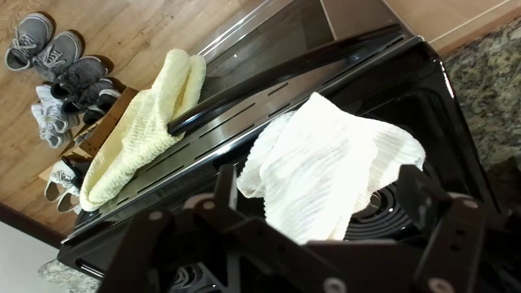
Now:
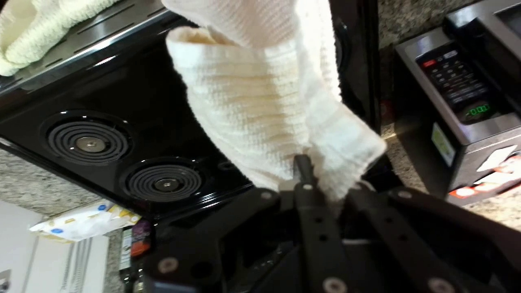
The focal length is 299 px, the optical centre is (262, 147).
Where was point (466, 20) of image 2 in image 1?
out of view
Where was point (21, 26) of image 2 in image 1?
[108, 165]
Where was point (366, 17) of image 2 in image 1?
[455, 142]
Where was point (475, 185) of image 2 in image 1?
out of view
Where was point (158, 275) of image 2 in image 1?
on the gripper
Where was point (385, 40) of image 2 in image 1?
[500, 154]
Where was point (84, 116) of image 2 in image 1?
hidden
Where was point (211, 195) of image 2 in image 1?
out of view
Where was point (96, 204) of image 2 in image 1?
out of view
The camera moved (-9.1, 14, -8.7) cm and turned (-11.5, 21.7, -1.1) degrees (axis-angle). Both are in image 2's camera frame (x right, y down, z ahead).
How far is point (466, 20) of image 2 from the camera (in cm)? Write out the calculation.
In image 1: out of view, so can't triangulate
Depth by eye ≈ 58.6 cm
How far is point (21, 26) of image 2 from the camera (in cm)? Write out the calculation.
In image 1: (108, 165)
Lens distortion: small
Corrected for the turn = (108, 165) rotated by (11.5, -21.7, 1.1) degrees = (-85, 94)
Shift in x = -85 - 21 = -106 px
Pixels from centre = -85 - 262 = -347 px
Depth = (focal length · move right - pixels from centre · move ahead) / shift = (299 · (-9.1) - (-347) · (-8.7)) / (-106) = (-2720.9 - 3018.9) / (-106) = -5739.8 / (-106) = 54.1 cm
